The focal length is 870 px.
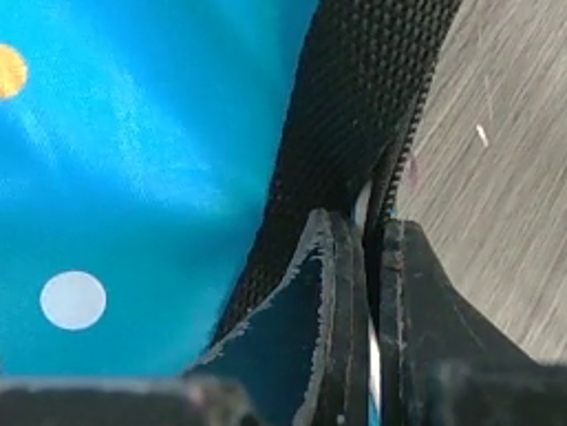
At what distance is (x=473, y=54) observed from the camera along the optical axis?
0.935 feet

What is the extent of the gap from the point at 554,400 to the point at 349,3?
0.12m

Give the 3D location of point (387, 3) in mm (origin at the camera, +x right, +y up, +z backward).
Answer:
(17, 35, -141)

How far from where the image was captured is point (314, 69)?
5.81 inches

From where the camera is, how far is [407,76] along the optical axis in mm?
144

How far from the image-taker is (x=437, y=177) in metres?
0.28

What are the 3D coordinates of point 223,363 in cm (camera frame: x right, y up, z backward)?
(-0.6, -1.5, -8.8)

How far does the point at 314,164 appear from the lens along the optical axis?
153mm

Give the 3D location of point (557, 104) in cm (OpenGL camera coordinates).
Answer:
(10.3, 4.0, -31.4)

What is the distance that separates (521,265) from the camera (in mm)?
304

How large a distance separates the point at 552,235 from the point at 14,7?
21.7cm

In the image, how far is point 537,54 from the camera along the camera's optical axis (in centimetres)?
30.6

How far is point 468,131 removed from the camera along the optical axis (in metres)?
0.28

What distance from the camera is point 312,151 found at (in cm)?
15.3
